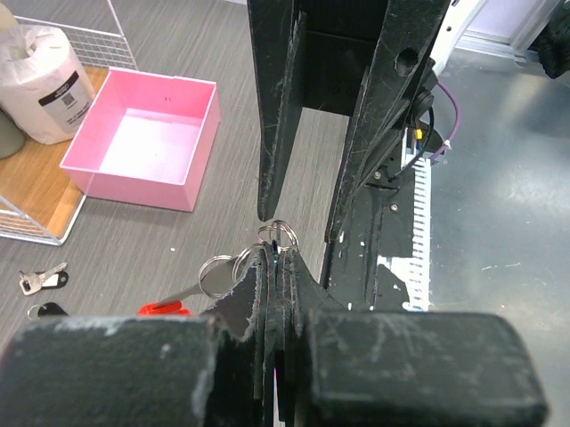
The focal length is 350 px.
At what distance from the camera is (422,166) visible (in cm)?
53.1

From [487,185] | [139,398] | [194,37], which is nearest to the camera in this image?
[139,398]

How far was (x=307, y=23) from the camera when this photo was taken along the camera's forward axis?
0.156 meters

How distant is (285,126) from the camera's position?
155mm

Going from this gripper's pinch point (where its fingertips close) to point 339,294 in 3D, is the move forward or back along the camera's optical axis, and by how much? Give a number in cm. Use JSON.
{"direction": "forward", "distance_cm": 28.3}

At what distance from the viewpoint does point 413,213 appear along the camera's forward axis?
491mm

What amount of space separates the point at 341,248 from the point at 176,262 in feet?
0.692

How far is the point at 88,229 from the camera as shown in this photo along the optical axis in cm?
44.6

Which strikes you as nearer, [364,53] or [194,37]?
[364,53]

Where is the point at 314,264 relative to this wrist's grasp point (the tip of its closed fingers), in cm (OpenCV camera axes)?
(4.0, 4.5, 30.0)

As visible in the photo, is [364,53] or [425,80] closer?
[364,53]

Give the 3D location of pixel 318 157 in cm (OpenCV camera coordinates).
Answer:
(4.9, -8.8, 52.5)

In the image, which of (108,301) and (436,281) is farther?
(436,281)

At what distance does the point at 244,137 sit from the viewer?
0.531 m

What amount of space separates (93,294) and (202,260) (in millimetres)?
132

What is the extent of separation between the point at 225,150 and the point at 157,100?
0.125m

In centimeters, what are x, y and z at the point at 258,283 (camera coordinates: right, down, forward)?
(-0.8, 2.0, 10.4)

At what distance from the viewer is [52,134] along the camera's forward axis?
467 mm

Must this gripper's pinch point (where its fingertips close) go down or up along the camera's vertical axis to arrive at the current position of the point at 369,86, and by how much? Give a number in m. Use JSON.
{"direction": "up", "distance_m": 0.070}

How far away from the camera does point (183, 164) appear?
498 mm

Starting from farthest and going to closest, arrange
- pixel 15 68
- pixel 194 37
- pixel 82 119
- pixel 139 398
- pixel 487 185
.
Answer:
pixel 194 37 > pixel 487 185 > pixel 82 119 > pixel 15 68 > pixel 139 398

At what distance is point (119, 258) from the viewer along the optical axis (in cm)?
43.2

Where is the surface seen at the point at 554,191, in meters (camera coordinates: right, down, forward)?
(0.409, -0.036, 0.526)

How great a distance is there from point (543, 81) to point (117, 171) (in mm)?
749

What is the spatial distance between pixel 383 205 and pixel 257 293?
42.3 centimetres

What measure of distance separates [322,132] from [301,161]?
0.215ft

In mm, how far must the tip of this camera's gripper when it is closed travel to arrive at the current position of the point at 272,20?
96
